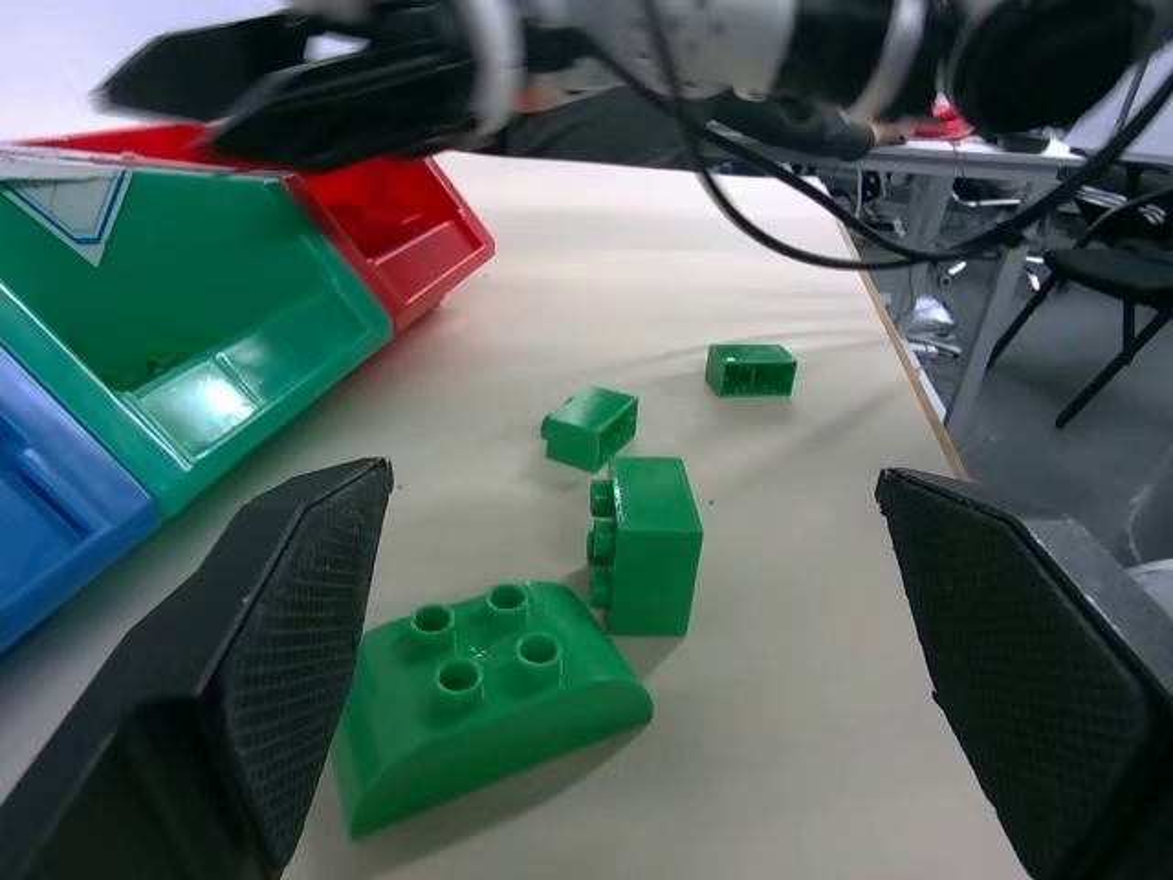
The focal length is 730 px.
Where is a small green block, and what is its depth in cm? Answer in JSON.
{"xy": [739, 371], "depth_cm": 29.1}
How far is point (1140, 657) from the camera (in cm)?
5.8
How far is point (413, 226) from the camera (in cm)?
34.5
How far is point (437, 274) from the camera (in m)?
0.312
